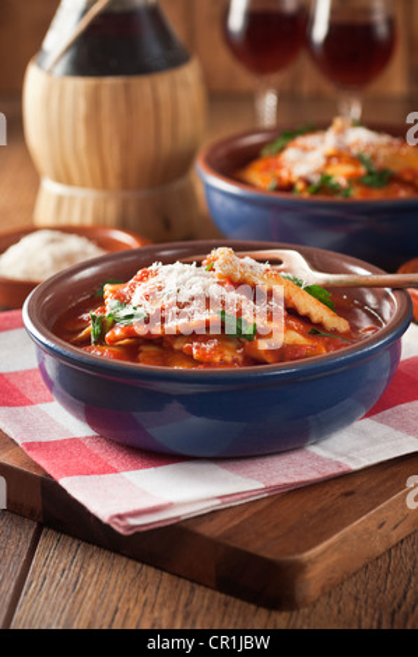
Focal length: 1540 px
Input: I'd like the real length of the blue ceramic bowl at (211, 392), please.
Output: 0.165 m
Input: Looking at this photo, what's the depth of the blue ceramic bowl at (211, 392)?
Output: 0.704 m
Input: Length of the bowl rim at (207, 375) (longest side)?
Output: 0.175 m
